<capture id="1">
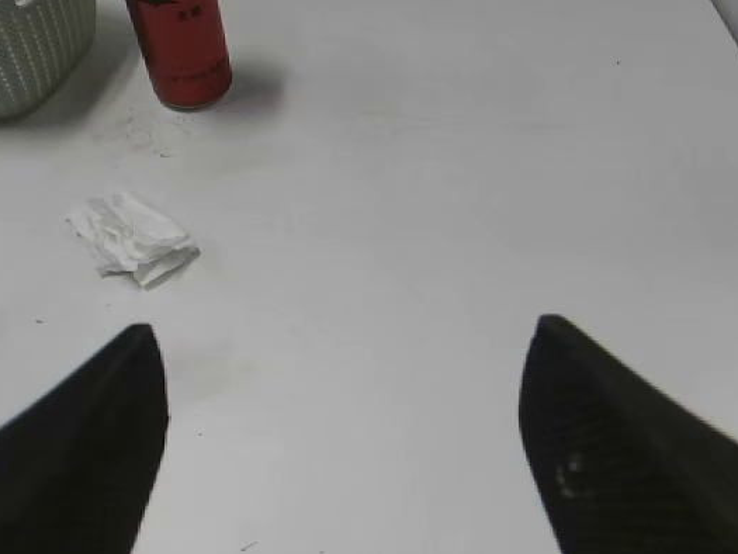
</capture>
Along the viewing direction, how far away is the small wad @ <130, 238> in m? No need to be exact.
0.38 m.
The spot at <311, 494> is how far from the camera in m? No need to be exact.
0.31 m.
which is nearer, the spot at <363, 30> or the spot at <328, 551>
The spot at <328, 551>.
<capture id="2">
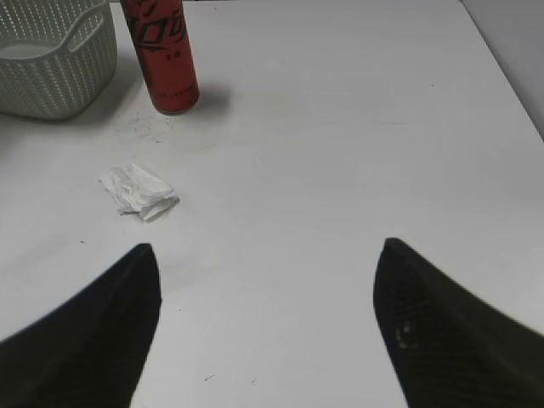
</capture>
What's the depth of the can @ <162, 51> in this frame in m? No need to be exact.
0.40 m.
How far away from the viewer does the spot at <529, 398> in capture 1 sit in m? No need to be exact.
0.12 m.
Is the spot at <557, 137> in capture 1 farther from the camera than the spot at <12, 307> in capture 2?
Yes.
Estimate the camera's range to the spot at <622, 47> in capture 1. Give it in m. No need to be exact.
0.48 m.
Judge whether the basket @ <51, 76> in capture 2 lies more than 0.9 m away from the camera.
No.
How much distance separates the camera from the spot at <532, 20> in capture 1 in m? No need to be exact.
0.50 m.
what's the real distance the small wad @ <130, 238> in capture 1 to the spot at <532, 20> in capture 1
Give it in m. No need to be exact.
0.32 m.
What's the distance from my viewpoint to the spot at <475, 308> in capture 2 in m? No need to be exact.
0.08 m.
